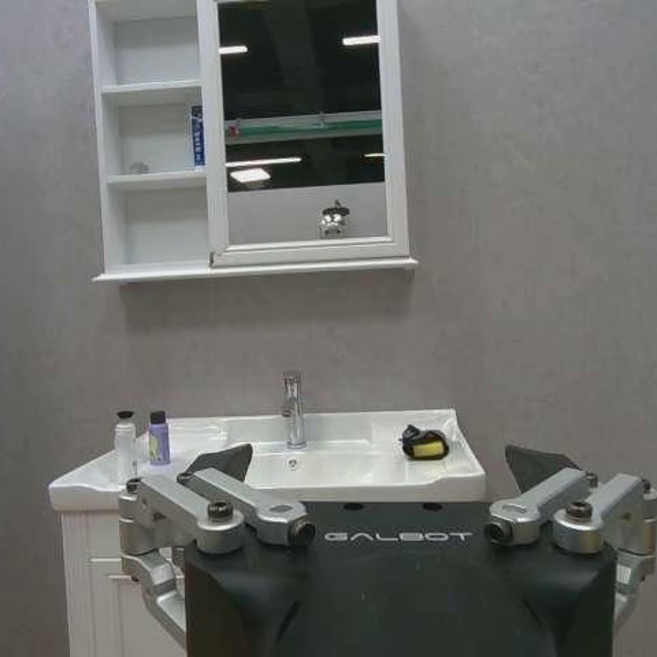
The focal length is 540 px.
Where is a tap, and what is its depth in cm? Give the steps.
Pixel: (292, 409)
Edges: (289, 371), (295, 448)
Size in the image = √((295 − 289)² + (448 − 371)²) = 77 px
Real size ≈ 19.5 cm
Distance from the camera = focal length × real size ÷ size in the image = 540 × 19.5 ÷ 77 = 136.8 cm
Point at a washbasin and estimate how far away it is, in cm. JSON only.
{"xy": [352, 461], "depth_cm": 128.0}
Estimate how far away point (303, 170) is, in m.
1.30
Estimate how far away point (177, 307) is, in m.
1.42
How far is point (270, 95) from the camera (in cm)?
129.3
